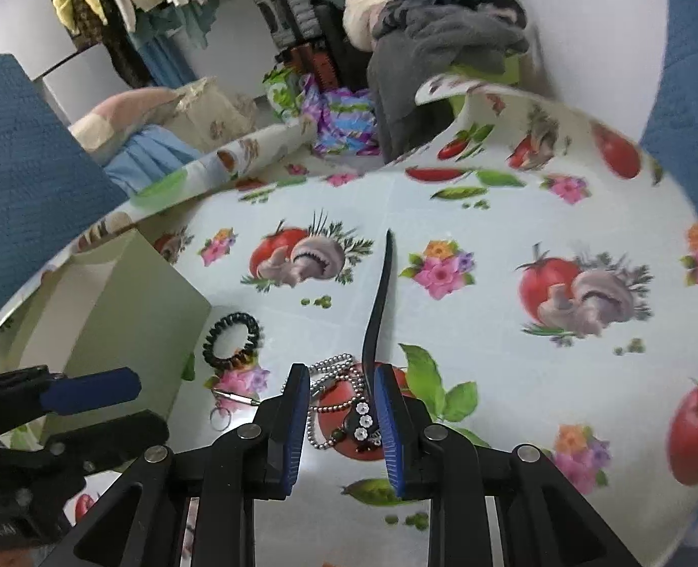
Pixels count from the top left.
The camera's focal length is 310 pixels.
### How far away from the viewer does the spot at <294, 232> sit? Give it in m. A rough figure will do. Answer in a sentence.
The depth of the spot at <294, 232> is 0.30 m.

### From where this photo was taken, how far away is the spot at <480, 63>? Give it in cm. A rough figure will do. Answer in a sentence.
Looking through the camera, the spot at <480, 63> is about 43 cm away.

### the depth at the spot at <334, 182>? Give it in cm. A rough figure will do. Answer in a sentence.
The spot at <334, 182> lies at roughly 33 cm from the camera.

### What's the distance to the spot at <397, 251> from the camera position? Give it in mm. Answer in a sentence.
The spot at <397, 251> lies at roughly 256 mm from the camera.

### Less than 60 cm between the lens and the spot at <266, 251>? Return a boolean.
true

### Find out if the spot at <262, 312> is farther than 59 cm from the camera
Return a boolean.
false

